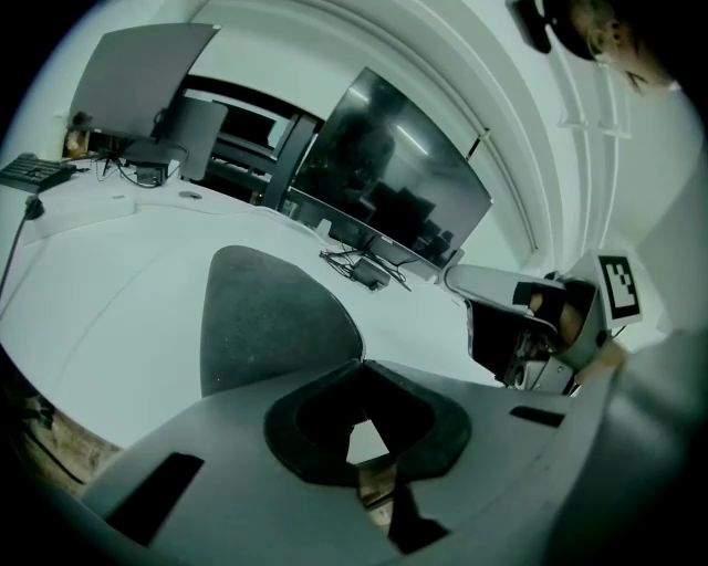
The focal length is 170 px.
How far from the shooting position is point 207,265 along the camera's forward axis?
18.4 centimetres

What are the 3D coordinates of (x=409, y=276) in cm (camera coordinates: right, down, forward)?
(23.7, -1.9, 71.7)

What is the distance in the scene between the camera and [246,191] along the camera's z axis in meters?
0.730

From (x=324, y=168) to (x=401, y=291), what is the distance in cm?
40.1

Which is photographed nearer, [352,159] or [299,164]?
[352,159]

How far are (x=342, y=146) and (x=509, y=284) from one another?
15.98 inches

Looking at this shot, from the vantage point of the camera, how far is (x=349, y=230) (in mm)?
576

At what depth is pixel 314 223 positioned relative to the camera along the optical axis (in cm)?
53.5

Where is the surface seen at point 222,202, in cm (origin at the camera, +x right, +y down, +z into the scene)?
(-36.4, -21.4, 35.9)

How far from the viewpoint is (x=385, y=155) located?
34.8 cm

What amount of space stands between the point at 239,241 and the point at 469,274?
35.6cm

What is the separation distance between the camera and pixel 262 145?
587mm

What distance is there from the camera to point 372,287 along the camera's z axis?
1.287ft

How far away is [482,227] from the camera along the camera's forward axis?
1.084 metres

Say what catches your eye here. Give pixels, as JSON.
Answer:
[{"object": "mat", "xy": [267, 322]}]

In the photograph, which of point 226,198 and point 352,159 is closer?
point 352,159

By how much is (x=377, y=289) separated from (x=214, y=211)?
445 millimetres

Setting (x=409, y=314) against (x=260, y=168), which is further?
(x=260, y=168)
